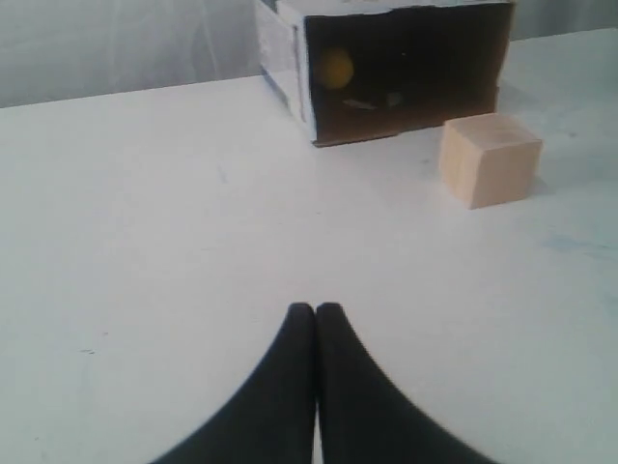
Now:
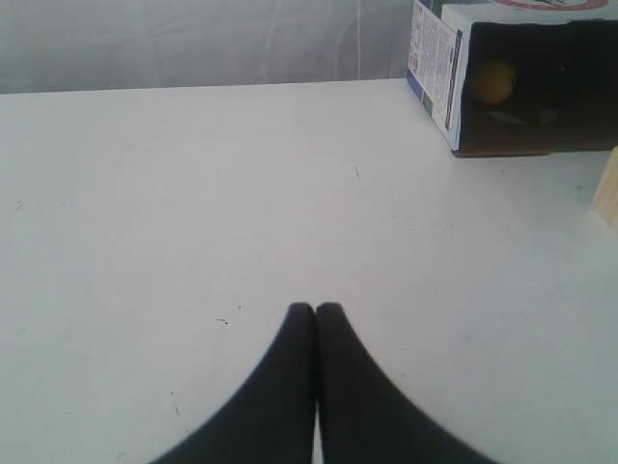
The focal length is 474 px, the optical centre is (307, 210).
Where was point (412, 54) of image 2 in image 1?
[262, 51]
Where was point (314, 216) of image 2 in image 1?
[179, 226]
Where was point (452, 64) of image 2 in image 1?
[295, 58]
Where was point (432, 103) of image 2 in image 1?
[287, 98]
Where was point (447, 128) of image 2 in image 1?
[303, 120]
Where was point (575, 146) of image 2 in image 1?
[417, 123]
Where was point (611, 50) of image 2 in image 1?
[433, 33]
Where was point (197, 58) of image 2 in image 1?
[34, 73]
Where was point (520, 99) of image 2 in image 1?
[364, 85]
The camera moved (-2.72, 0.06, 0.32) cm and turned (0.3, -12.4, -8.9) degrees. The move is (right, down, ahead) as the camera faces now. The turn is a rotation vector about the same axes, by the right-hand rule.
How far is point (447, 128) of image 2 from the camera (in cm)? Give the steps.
In image 1: (303, 120)
Lens distortion: small
Corrected for the turn = (303, 120) rotated by (-0.3, 12.4, 8.9) degrees = (421, 129)
Shift in x = 421 - 447 = -26 px
Pixels from centre = 421 - 307 = 114 px
Depth = (focal length × move right - pixels from centre × move ahead) / shift = (474 × (-2.72) - 114 × 0.32) / (-26) = (-1289.28 - 36.48) / (-26) = -1325.76 / (-26) = 51.0 cm
